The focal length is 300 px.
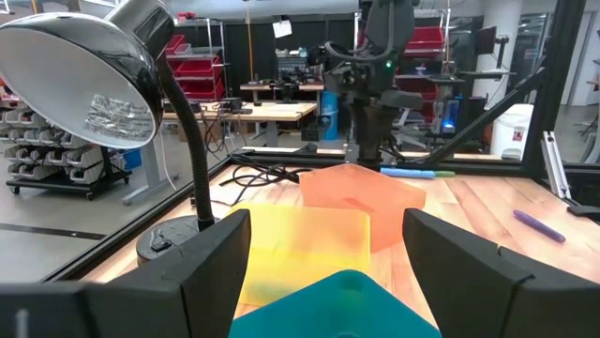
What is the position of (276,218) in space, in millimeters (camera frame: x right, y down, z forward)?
(-36, 64, 421)

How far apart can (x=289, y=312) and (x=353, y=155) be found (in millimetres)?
539

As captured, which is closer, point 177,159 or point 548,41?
point 548,41

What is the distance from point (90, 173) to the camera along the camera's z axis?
2.76m

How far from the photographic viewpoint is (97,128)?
1.045 ft

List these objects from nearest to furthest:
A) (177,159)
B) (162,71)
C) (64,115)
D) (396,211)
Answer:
1. (64,115)
2. (162,71)
3. (396,211)
4. (177,159)

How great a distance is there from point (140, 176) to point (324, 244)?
3442 mm

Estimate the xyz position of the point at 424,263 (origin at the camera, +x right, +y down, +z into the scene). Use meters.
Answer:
(0.037, 0.028, 0.092)

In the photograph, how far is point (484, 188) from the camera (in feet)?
2.11

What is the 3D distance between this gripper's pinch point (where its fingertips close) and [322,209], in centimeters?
30.0

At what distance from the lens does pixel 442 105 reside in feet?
12.31

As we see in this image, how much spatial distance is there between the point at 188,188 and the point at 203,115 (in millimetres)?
1599

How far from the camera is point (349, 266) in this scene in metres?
0.40

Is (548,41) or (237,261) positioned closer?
(237,261)

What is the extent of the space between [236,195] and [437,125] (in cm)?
373.9

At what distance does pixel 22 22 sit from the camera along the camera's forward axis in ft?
0.72

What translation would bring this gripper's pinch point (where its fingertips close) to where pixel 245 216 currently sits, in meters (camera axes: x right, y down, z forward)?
(-0.029, -0.005, -0.011)

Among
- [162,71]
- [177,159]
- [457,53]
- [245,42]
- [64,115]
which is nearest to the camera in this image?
[64,115]

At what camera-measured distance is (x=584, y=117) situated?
164.91 inches

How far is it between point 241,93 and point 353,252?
15.832ft

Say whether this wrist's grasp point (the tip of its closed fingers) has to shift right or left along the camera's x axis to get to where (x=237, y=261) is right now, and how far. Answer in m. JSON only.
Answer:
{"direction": "left", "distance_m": 0.029}

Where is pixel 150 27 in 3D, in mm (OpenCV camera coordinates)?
(-158, -150, 312)

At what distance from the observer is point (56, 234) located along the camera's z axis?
2201 mm

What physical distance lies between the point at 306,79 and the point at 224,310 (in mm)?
4804

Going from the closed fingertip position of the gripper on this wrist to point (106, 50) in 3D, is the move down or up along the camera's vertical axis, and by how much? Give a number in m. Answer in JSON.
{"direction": "up", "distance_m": 0.114}

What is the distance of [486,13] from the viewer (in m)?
4.00

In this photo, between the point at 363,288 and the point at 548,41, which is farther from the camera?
the point at 548,41
